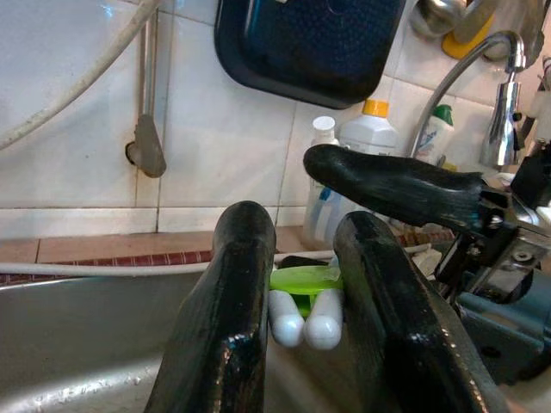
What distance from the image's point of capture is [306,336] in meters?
0.076

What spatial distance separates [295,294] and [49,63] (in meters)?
0.391

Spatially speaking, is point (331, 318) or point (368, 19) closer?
point (331, 318)

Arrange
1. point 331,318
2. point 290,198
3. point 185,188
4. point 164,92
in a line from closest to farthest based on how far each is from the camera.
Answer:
point 331,318
point 164,92
point 185,188
point 290,198

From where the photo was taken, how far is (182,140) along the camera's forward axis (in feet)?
1.465

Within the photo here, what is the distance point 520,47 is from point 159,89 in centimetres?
45.6

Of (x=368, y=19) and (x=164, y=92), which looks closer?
(x=164, y=92)

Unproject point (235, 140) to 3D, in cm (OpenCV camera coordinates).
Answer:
(-5.9, -9.1, 48.6)

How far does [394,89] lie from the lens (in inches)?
23.78

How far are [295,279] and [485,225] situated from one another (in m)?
0.082

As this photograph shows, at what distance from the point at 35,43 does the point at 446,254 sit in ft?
1.341

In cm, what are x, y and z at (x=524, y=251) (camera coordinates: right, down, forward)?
(8.9, 1.7, 12.4)

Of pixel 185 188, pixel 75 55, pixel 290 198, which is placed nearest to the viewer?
pixel 75 55

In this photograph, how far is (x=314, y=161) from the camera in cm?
14.5

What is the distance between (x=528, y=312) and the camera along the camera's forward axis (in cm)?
12.2

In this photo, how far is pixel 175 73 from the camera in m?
0.416

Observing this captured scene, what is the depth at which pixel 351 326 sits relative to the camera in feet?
0.276

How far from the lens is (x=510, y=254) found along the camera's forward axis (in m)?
0.125

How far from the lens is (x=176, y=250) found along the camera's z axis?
0.431 m

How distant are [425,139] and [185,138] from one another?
430 millimetres

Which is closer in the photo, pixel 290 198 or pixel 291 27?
pixel 291 27

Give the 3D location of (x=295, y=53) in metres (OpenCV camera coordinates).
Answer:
(0.023, -0.193, 0.439)

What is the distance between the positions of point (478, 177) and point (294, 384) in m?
0.389
